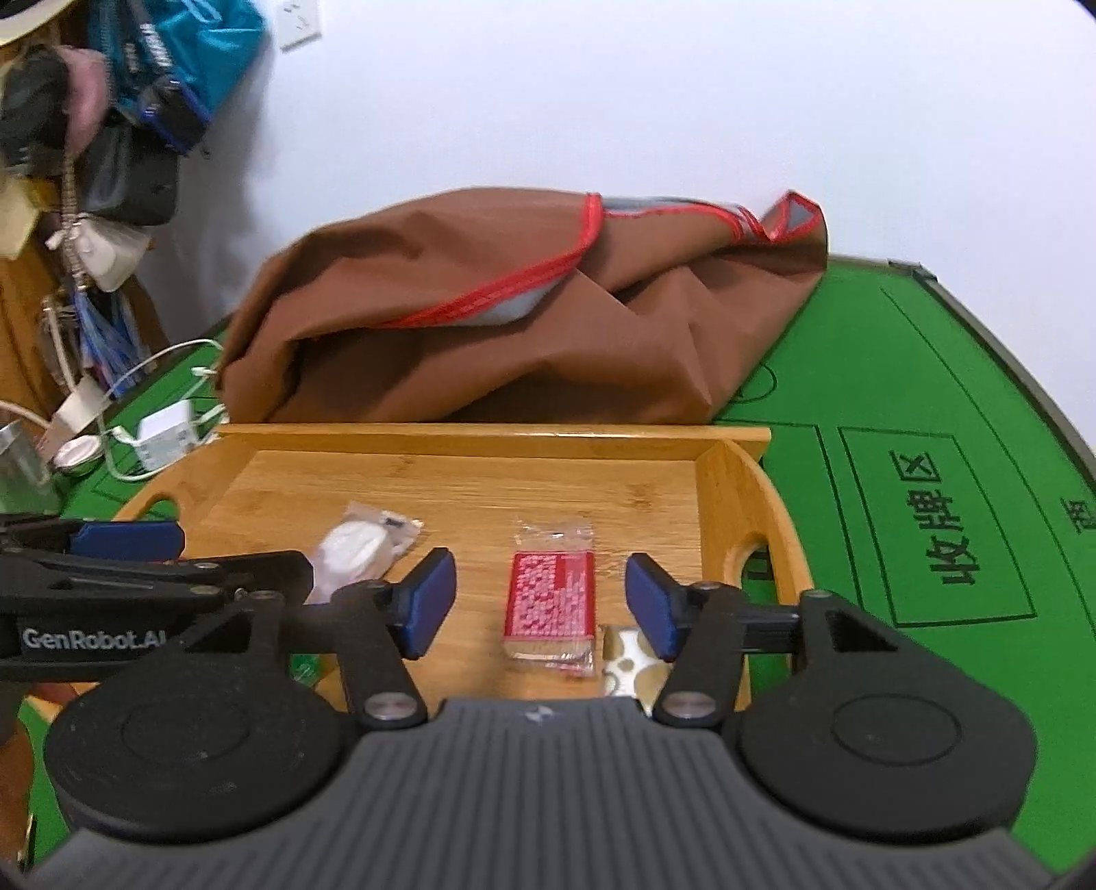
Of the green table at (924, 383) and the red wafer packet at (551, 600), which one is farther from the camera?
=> I'd go with the green table.
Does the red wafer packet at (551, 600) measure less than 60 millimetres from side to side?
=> yes
